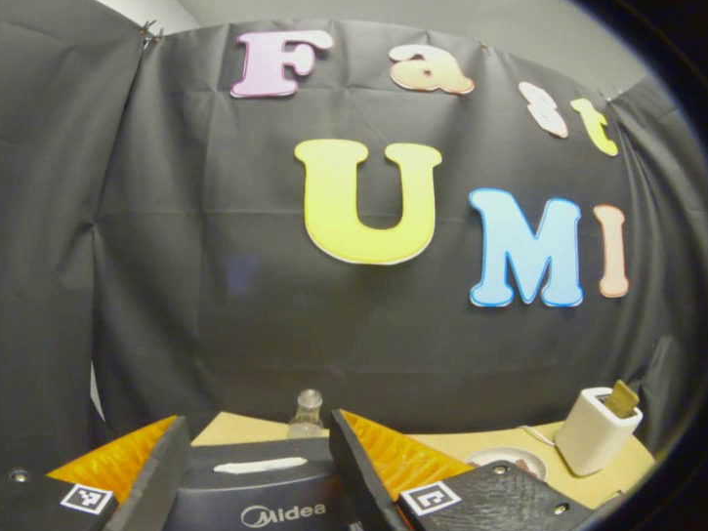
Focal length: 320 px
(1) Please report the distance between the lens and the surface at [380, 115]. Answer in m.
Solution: The estimated depth of the surface at [380, 115] from the camera is 0.743 m.
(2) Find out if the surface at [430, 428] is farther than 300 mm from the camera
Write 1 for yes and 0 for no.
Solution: 1
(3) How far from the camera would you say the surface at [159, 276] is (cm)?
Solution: From the lens, the surface at [159, 276] is about 65.0 cm away.
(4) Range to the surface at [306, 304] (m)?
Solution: The distance between the lens and the surface at [306, 304] is 0.701 m.
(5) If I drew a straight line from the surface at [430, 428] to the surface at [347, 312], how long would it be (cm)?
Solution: The direct distance between the surface at [430, 428] and the surface at [347, 312] works out to 43.4 cm.
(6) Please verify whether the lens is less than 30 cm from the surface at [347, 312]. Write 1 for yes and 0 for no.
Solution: 0
